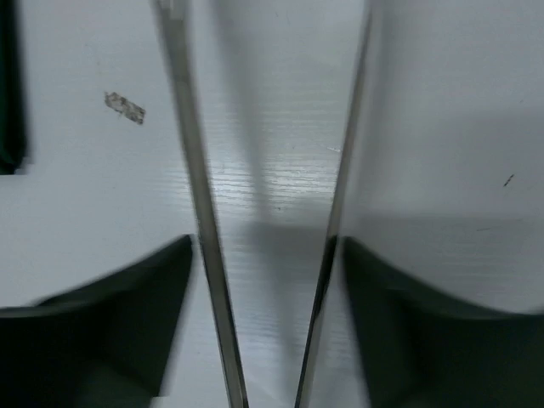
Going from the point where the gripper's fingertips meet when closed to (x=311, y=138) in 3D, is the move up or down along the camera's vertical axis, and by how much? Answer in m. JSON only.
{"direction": "up", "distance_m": 0.052}

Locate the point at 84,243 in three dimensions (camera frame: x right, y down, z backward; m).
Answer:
(-0.126, 0.027, -0.213)

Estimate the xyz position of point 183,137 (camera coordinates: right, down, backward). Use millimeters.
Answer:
(-55, -37, -190)

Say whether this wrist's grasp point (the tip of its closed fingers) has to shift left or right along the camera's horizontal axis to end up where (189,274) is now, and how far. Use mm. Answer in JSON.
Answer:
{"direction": "left", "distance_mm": 39}

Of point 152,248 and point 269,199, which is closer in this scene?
point 269,199

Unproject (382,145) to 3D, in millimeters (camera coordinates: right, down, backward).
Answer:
(50, -27, -162)

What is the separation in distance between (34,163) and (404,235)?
0.23 meters

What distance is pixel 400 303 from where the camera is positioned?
0.296ft

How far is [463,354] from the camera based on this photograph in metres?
0.06

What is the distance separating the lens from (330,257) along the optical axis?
17.2cm

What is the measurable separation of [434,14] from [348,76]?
47 millimetres

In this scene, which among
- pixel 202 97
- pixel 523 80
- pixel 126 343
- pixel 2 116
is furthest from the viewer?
pixel 2 116

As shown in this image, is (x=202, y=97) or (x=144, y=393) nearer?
(x=144, y=393)

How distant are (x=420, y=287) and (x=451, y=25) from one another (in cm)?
12.6

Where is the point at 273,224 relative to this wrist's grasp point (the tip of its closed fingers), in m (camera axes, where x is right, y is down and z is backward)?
(0.002, -0.007, -0.030)

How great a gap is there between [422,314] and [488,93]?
0.398 ft

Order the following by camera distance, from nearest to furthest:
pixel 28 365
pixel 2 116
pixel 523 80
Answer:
pixel 28 365 < pixel 523 80 < pixel 2 116

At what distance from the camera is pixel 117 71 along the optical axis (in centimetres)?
20.0

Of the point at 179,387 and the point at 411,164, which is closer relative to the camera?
the point at 411,164

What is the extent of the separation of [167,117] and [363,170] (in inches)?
4.52

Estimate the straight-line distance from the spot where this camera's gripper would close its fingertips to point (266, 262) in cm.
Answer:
3.5

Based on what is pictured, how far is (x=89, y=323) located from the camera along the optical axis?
0.257ft

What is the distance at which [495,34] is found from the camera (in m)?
0.15

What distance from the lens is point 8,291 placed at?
0.763 feet

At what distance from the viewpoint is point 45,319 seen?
2.52 inches

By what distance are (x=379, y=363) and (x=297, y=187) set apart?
0.301 feet

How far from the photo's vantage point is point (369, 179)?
165mm
